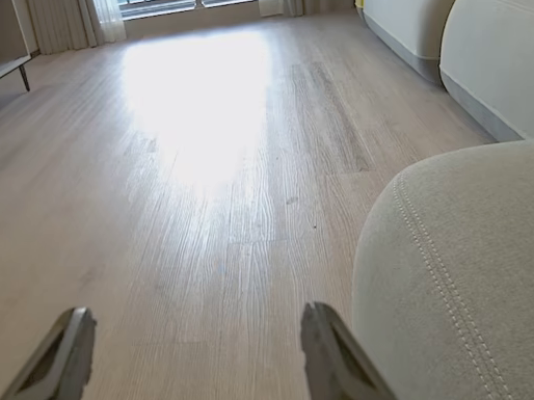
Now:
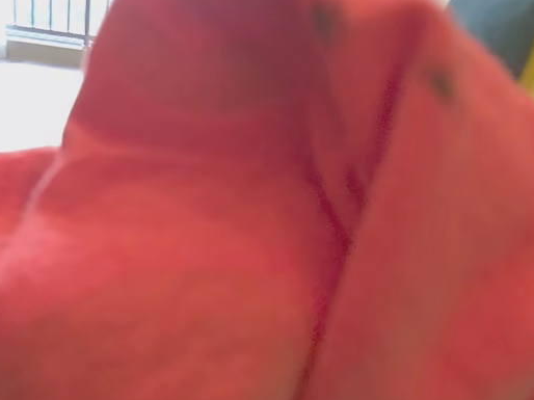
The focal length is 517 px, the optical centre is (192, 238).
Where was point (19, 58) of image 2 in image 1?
[138, 36]
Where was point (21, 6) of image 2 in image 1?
out of view
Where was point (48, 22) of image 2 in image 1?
out of view
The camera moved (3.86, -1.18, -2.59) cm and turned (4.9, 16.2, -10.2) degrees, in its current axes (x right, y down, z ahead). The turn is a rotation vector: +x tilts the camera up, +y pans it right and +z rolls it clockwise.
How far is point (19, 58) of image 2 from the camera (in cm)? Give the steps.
Same point in image 1: (138, 36)
Lens distortion: small
Without the rotation = (138, 36) rotated by (-4.9, -16.2, 10.2) degrees = (22, 55)
Shift in x = 22 − 19 = 3 px, too small to triangulate
Depth ≈ 343.7 cm
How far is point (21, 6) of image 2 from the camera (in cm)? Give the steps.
Same point in image 1: out of view, so can't triangulate
Depth ≈ 344.3 cm
